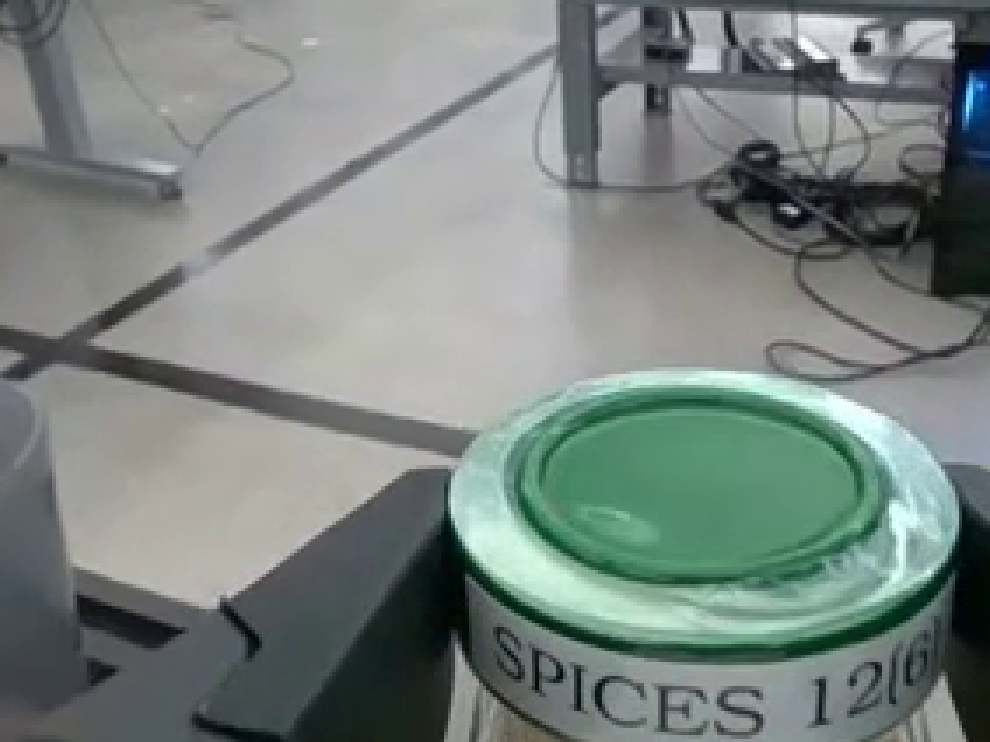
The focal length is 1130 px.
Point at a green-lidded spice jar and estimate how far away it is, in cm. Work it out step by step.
Position in the image: (701, 516)
Edges: (467, 656), (942, 656)
Size in the image = 942 - 467 = 475 px
Real size: about 3.8 cm
Depth = focal length * real size / size in the image = 1130 * 3.8 / 475 = 9.0 cm
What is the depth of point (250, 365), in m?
2.020
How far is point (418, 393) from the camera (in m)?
1.911
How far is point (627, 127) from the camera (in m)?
2.996
